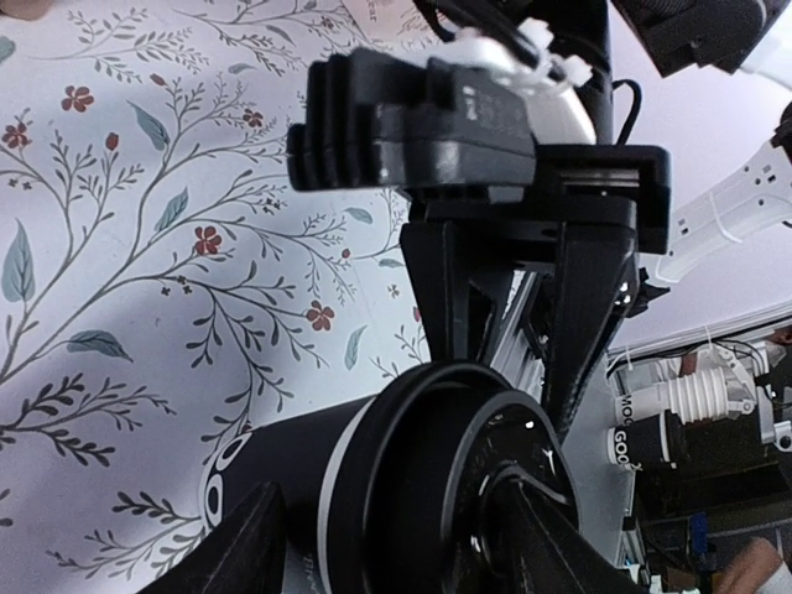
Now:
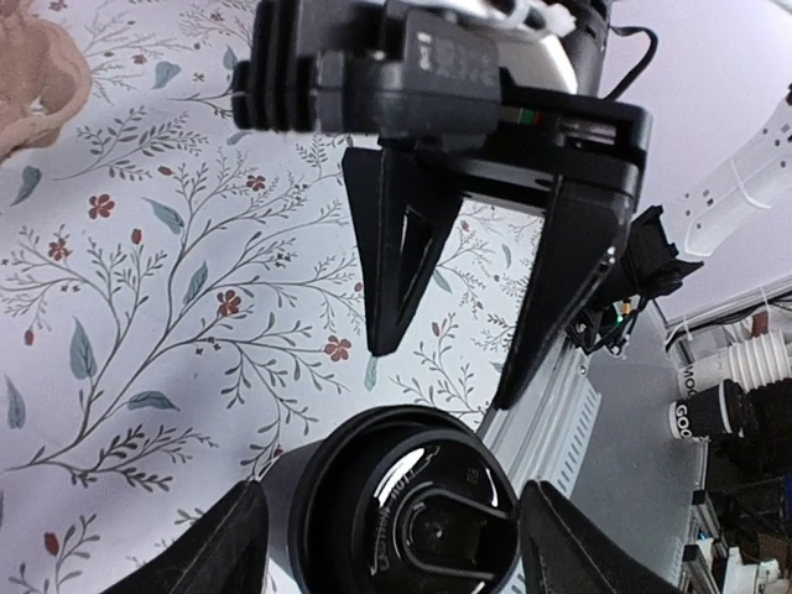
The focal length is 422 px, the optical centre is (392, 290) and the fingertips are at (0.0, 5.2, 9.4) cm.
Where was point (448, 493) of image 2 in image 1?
[522, 472]
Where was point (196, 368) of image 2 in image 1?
[159, 311]
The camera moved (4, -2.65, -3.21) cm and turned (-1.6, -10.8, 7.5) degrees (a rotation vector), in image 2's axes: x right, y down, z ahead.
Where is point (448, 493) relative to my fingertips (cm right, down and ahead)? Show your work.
Same point in image 1: (522, 472)
Lens distortion: large, but it mostly cancels out here
Corrected for the turn = (522, 472) rotated by (1.6, 10.8, -7.5) degrees = (638, 448)
Parallax in x = 638 - 448 = 190 px
Pixels from centre = 638 - 392 = 246 px
Depth = (focal length * move right - pixels from centre * move ahead) / parallax = (422 * 4 - 246 * (-3.21)) / 190 = (1688 - (-789.66)) / 190 = 2477.66 / 190 = 13.0 cm
Right of the camera ~ 1.9 cm
Down from the camera ~ 6.7 cm
Offset = (right, down, depth) - fingertips = (1.9, 6.7, 13.0) - (0.0, 5.2, 9.4) = (1.9, 1.5, 3.6) cm
Between the fingers? no
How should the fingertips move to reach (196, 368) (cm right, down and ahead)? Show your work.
Same point in image 1: (159, 311)
Lens distortion: large, but it mostly cancels out here
Corrected for the turn = (159, 311) rotated by (1.6, 10.8, -7.5) degrees = (258, 321)
Parallax in x = 258 - 196 = 62 px
Pixels from centre = 258 - 392 = -134 px
Depth = (focal length * move right - pixels from centre * move ahead) / parallax = (422 * 4 - (-134) * (-3.21)) / 62 = (1688 - 430.14) / 62 = 1257.86 / 62 = 20.3 cm
Right of the camera ~ -10.3 cm
Down from the camera ~ 4.1 cm
Offset = (right, down, depth) - fingertips = (-10.3, 4.1, 20.3) - (0.0, 5.2, 9.4) = (-10.3, -1.1, 10.9) cm
Between the fingers? no
